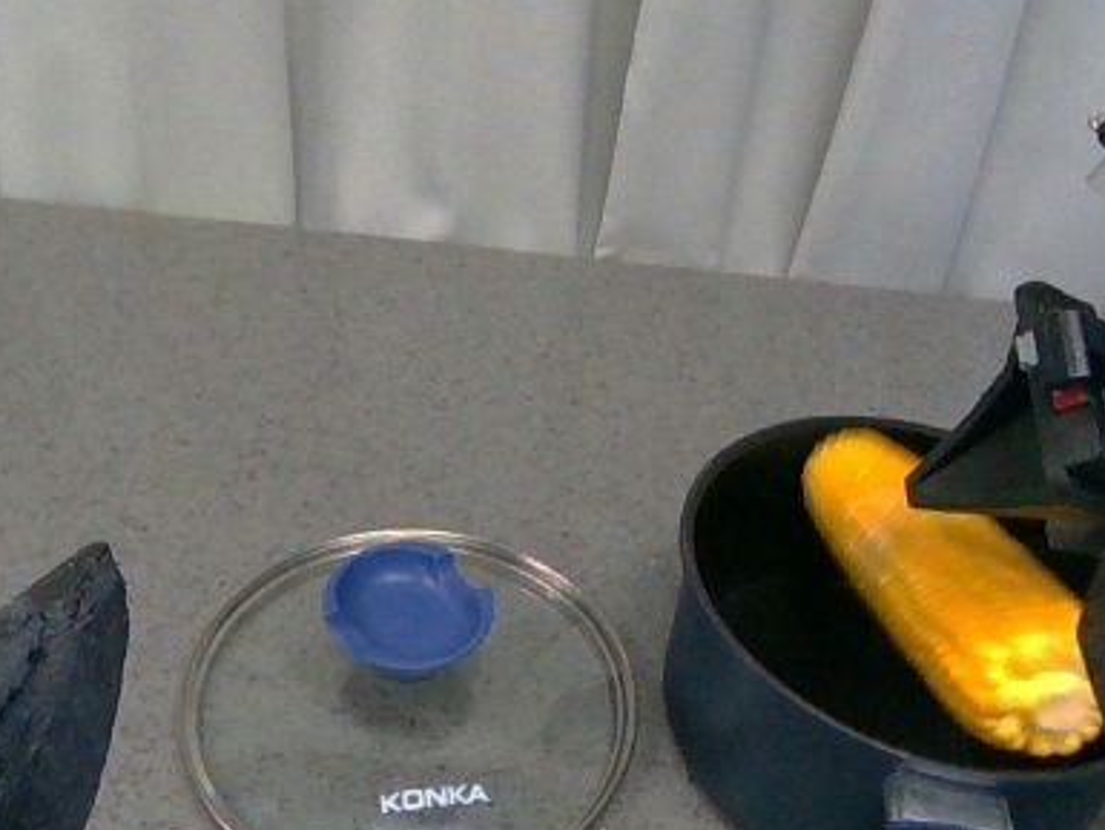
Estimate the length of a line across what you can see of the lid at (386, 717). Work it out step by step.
True size ~ 16.3 cm
Endpoints: (185, 717), (632, 717)
Size in the image = 632 - 185 = 447 px
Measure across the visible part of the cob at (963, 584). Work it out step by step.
True size ~ 5.0 cm
Endpoints: (901, 647), (1011, 537)
Size in the image = sqrt((1011 - 901)**2 + (647 - 537)**2) = 156 px
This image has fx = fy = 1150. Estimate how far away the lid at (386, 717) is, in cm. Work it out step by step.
Distance = focal length * true size / size in the image = 1150 * 16.3 / 447 = 41.9 cm
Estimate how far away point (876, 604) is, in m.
0.371
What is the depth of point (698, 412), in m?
0.604
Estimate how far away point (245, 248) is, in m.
0.715
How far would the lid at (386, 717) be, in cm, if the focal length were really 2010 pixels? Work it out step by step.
Distance = focal length * true size / size in the image = 2010 * 16.3 / 447 = 73.3 cm
